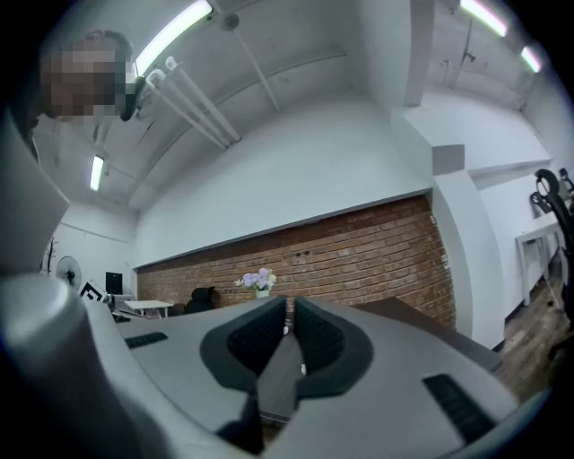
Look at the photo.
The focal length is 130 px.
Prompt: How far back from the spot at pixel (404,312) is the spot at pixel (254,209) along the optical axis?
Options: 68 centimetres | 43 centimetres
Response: 68 centimetres

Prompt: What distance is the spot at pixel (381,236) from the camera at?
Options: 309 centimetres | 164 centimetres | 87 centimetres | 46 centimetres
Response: 87 centimetres

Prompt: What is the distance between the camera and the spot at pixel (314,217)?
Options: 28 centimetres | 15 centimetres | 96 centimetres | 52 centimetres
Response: 96 centimetres

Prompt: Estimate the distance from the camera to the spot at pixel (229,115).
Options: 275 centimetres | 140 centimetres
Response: 140 centimetres

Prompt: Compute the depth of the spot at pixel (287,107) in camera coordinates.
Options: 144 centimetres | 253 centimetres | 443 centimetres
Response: 144 centimetres

